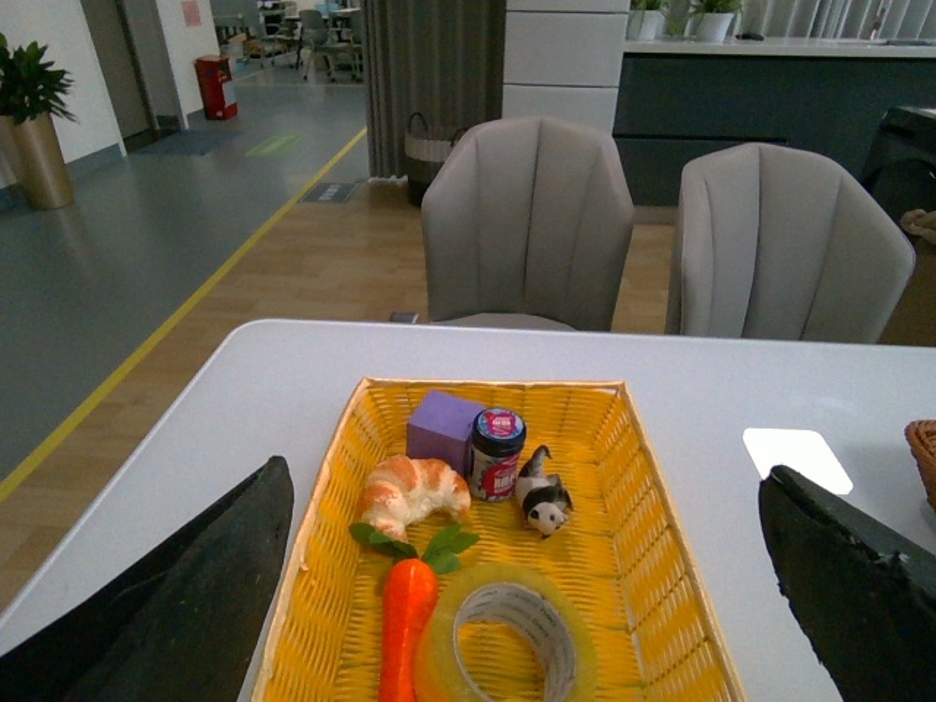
Before approaching the basket at pixel (x=619, y=562), the arm must first move 11.9 cm to the right and 32.1 cm down.
The separation between the fingertips and the tape measures 32.7 cm.
The fingertips would draw even with the basket at pixel (x=619, y=562) after a forward move of 25.9 cm.
